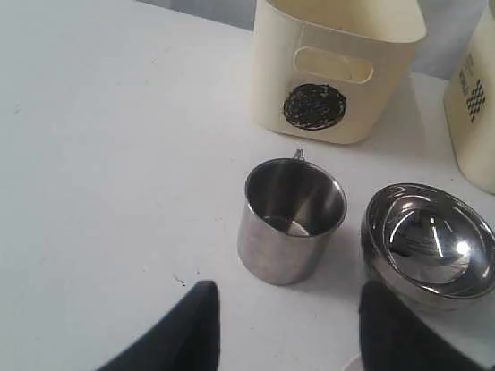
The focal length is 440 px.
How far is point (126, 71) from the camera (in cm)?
53.9
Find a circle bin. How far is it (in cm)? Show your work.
Location: (313, 91)
Edge pixels: (253, 71), (404, 71)
Size in the image = 404 - 253 = 151 px
Real size: about 15.7 cm
Depth = focal length * real size / size in the image = 440 * 15.7 / 151 = 45.7 cm
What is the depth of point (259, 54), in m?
0.450
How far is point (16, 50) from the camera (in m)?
0.521
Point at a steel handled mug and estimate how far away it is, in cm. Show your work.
Location: (295, 207)
Edge pixels: (252, 273), (314, 165)
Size in the image = sqrt((314 - 252)^2 + (273 - 165)^2) = 125 px
Real size: about 10.7 cm
Depth = focal length * real size / size in the image = 440 * 10.7 / 125 = 37.7 cm
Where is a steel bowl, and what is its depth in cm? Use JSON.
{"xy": [434, 250], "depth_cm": 40.3}
